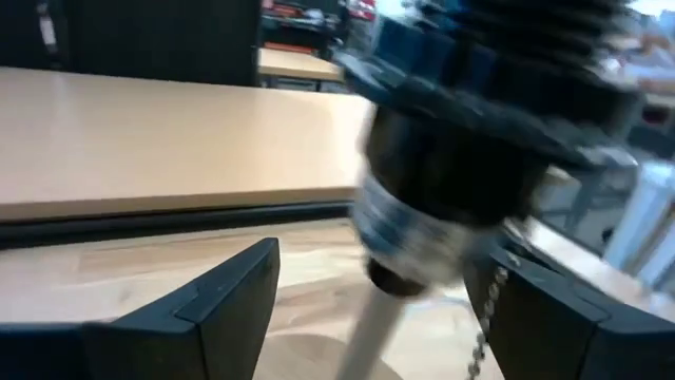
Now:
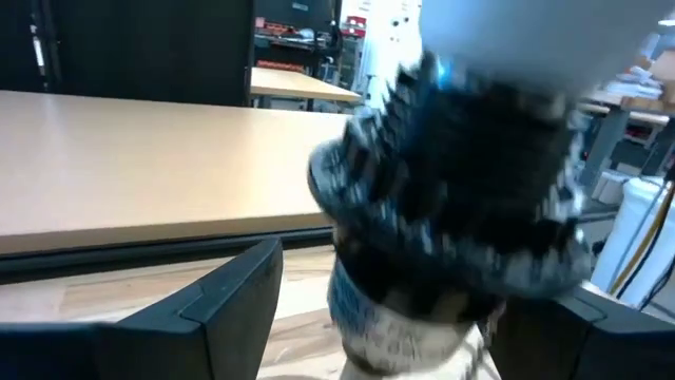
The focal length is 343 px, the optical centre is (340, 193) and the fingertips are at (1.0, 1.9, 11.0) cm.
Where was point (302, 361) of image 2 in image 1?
[313, 325]
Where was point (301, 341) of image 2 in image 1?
[311, 308]
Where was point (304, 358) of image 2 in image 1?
[315, 323]
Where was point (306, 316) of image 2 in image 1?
[316, 284]
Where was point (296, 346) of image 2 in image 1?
[307, 312]
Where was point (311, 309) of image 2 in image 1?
[321, 278]
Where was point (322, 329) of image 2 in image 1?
[332, 297]
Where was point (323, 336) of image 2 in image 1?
[333, 303]
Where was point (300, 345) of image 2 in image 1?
[310, 311]
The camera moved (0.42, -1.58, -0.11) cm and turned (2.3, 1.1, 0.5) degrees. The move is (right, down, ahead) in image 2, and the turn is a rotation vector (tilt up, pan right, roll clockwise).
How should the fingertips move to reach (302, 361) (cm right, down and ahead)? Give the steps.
In image 1: (313, 325)
Lens distortion: small
Corrected for the turn = (313, 325) rotated by (-2.3, -1.1, -0.5) degrees = (307, 342)
Disparity in y = 342 - 361 = -19 px
Pixels from centre = 342 - 193 = 149 px
Depth = (focal length × move down - pixels from centre × move ahead) / disparity = (343 × (-1.58) - 149 × (-0.11)) / (-19) = (-541.94 - (-16.39)) / (-19) = -525.55 / (-19) = 27.7 cm
Right of the camera = (x - centre x) × depth / focal length = (302 - 340) × 27.7 / 343 = -3.1 cm
Down from the camera = (y - centre y) × depth / focal length = (361 - 193) × 27.7 / 343 = 13.6 cm
Offset = (right, down, depth) - fingertips = (-3.1, 13.6, 27.7) - (1.0, 1.9, 11.0) = (-4.1, 11.7, 16.7) cm
Between the fingers? no
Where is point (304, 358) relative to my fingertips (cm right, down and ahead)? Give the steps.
In image 1: (315, 323)
Lens distortion: small
Corrected for the turn = (315, 323) rotated by (-2.3, -1.1, -0.5) degrees = (309, 339)
Disparity in y = 339 - 358 = -19 px
Pixels from centre = 339 - 193 = 146 px
Depth = (focal length × move down - pixels from centre × move ahead) / disparity = (343 × (-1.58) - 146 × (-0.11)) / (-19) = (-541.94 - (-16.06)) / (-19) = -525.88 / (-19) = 27.7 cm
Right of the camera = (x - centre x) × depth / focal length = (304 - 340) × 27.7 / 343 = -2.9 cm
Down from the camera = (y - centre y) × depth / focal length = (358 - 193) × 27.7 / 343 = 13.3 cm
Offset = (right, down, depth) - fingertips = (-2.9, 13.3, 27.7) - (1.0, 1.9, 11.0) = (-3.9, 11.4, 16.7) cm
Between the fingers? no
